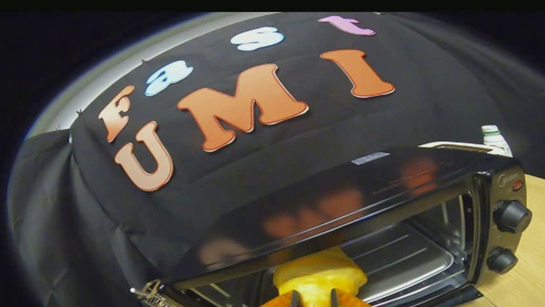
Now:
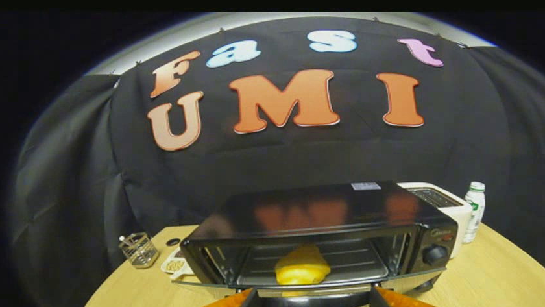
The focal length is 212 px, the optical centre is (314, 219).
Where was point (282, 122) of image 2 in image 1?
[249, 126]
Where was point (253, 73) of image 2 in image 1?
[195, 88]
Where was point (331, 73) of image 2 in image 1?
[274, 65]
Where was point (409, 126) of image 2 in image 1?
[382, 95]
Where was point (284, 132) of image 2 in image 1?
[257, 136]
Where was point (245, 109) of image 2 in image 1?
[205, 125]
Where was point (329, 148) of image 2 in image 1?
[310, 138]
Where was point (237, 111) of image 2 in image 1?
[198, 130]
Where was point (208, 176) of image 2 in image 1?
[200, 208]
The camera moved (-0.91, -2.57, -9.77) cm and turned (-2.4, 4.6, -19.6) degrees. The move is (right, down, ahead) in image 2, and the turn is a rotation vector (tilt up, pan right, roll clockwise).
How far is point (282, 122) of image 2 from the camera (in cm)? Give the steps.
In image 1: (249, 126)
Lens distortion: too large to triangulate
Estimated depth: about 66.7 cm
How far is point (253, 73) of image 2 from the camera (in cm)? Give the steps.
In image 1: (195, 88)
Lens distortion: too large to triangulate
Estimated depth: about 55.7 cm
